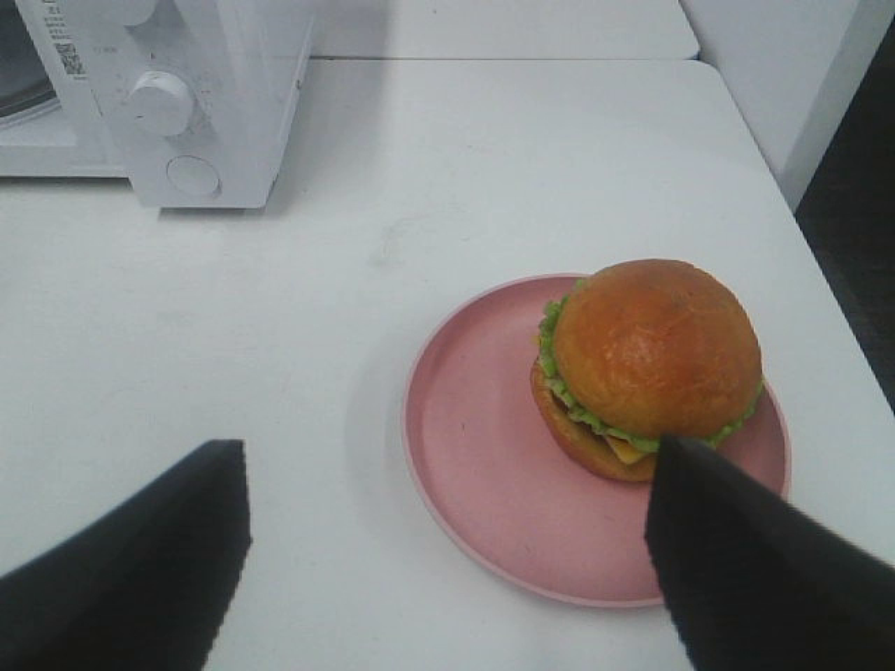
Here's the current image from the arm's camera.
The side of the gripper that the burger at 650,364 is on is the right.
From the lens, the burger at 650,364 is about thirty-three centimetres away.
